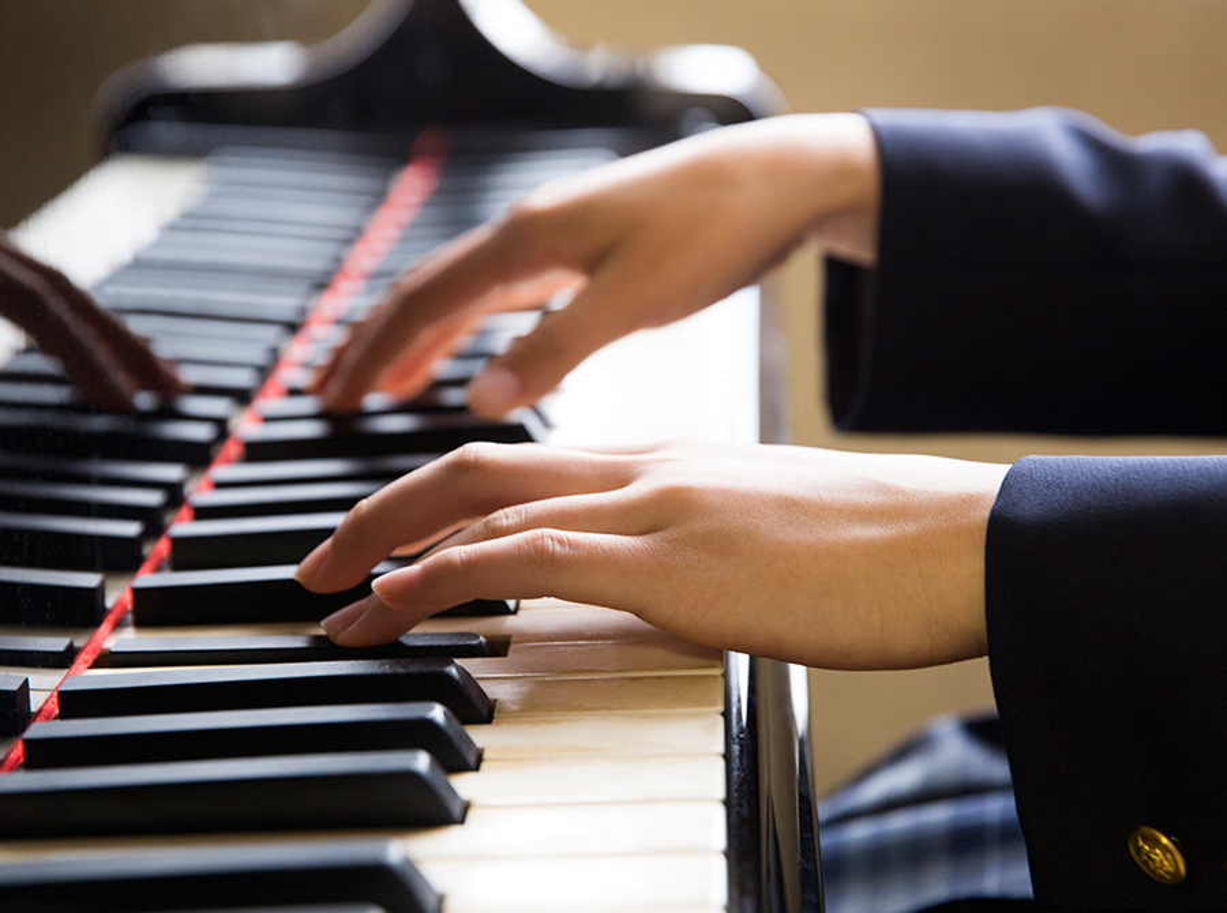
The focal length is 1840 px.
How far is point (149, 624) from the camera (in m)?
0.43
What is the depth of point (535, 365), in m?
0.53
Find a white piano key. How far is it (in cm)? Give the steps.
Location: (576, 830)
Endpoints: (401, 841), (723, 822)
Span in pixels = √((723 − 401)² + (841 − 822)²) = 323 px
Real span ≈ 6.1 cm
Depth = focal length × real span ÷ span in pixels = 1840 × 6.1 ÷ 323 = 34.7 cm
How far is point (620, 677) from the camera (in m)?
0.40
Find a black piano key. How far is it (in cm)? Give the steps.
Location: (250, 735)
Endpoints: (25, 743), (462, 731)
Span in pixels = √((462 − 25)² + (743 − 731)²) = 437 px
Real span ≈ 8.8 cm
Depth = focal length × real span ÷ span in pixels = 1840 × 8.8 ÷ 437 = 37.1 cm
